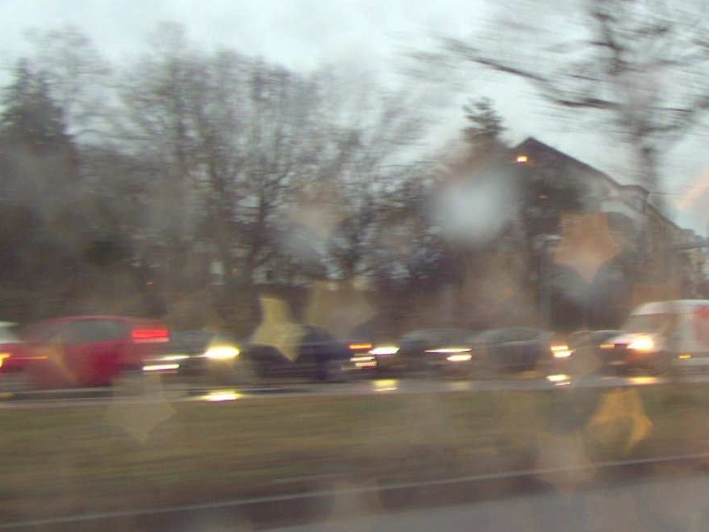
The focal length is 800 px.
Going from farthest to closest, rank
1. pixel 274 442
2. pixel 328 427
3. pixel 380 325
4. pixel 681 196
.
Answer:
pixel 380 325 → pixel 681 196 → pixel 328 427 → pixel 274 442

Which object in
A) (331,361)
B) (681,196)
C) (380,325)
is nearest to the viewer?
(681,196)

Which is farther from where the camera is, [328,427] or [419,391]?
[419,391]

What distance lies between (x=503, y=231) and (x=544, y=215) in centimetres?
514

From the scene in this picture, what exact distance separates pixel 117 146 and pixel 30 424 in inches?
974

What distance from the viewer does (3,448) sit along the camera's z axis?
8.70m

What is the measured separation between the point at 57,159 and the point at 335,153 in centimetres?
1247

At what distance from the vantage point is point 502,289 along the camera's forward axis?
46.3m

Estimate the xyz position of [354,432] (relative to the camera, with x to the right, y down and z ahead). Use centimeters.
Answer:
(1, 201, 995)

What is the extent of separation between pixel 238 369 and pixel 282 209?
17067 mm

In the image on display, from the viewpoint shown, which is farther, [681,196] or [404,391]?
[681,196]

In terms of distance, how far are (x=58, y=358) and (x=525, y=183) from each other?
3100cm

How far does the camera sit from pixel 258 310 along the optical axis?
37.9 metres

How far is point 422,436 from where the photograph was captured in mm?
8964

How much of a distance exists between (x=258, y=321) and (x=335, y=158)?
8.24 m

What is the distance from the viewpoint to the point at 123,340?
53.9 feet

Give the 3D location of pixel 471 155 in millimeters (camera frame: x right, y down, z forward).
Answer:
(7239, -6474, 49066)

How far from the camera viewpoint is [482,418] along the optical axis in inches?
444

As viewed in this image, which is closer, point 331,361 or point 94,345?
point 94,345

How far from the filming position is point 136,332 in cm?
1662

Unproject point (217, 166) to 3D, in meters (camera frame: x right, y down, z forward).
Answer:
(-6.32, -4.39, 38.19)

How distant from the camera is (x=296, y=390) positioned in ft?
44.0

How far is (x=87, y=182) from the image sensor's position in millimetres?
34753
